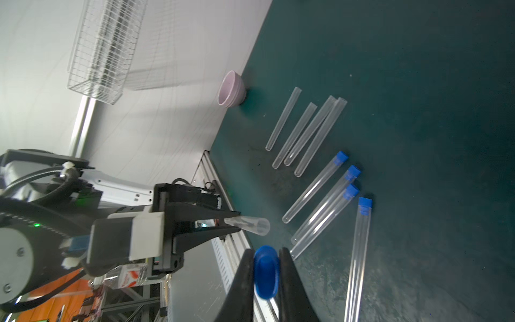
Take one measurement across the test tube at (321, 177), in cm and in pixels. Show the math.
Real span ≈ 16.0 cm
Edge pixels: (282, 220), (344, 153)
Span in the image = sqrt((344 - 282)^2 + (220 - 153)^2) = 91 px
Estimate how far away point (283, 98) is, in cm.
44.7
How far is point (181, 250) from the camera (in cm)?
20.6
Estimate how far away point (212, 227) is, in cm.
23.1
